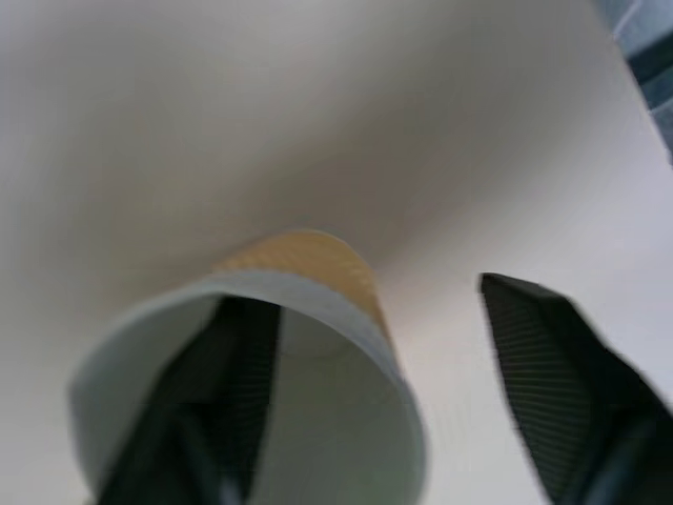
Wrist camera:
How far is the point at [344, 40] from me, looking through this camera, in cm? 13.3 cm
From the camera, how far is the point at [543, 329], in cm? 7.2 cm
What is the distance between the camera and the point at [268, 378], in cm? 7.8 cm
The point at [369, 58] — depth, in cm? 13.5 cm
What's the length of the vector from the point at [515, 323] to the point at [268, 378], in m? 0.050 m
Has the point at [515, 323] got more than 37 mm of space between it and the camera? yes
